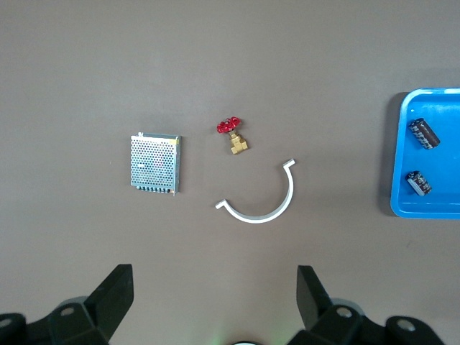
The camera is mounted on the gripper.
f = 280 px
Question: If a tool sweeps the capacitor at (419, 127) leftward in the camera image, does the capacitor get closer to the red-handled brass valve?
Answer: yes

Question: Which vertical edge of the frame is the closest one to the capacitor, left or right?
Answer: right

